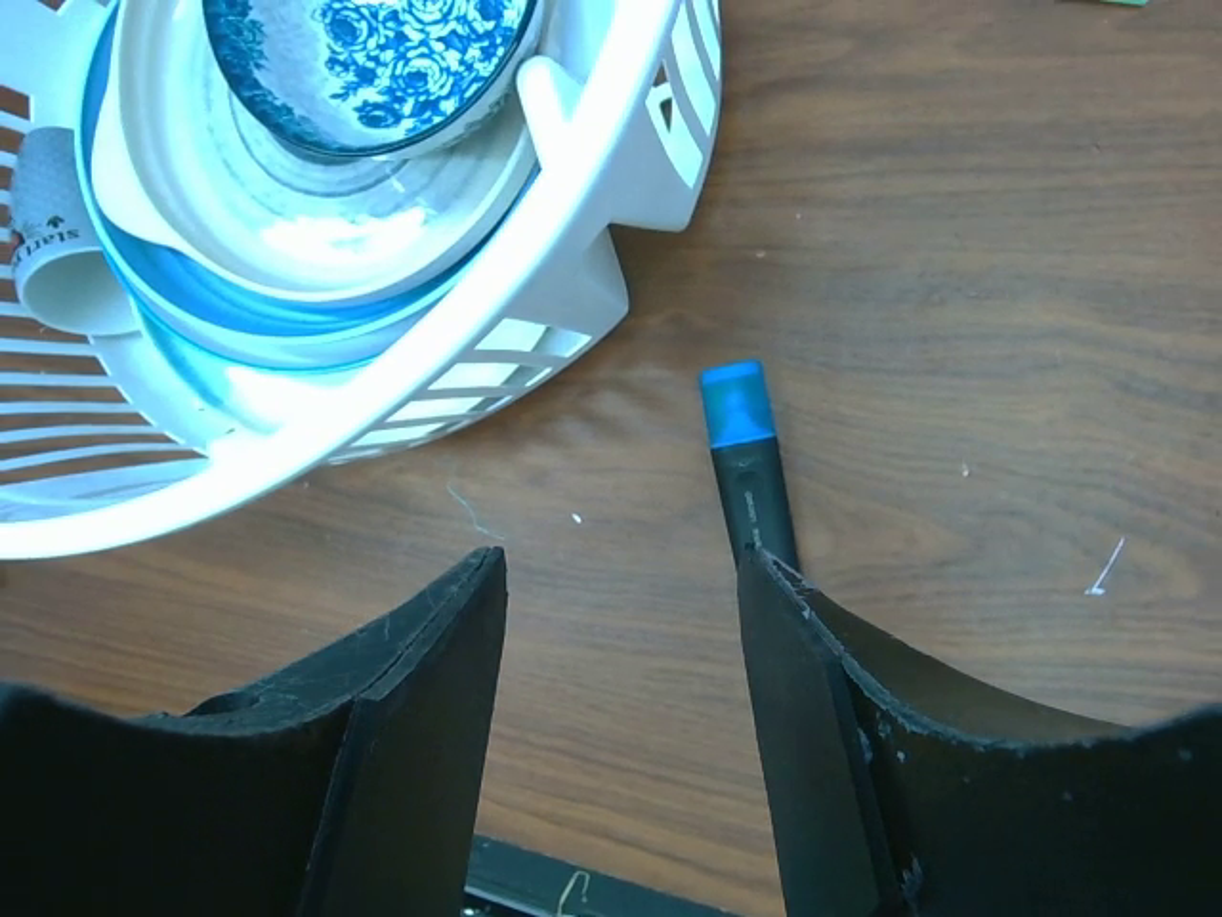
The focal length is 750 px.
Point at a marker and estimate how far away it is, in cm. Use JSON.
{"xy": [745, 447], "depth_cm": 30.2}
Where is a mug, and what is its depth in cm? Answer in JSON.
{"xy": [69, 291], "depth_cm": 35.8}
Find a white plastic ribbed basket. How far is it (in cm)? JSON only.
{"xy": [117, 457], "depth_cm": 33.5}
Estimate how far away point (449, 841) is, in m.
0.10
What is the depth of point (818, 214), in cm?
30.6
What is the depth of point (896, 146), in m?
0.30
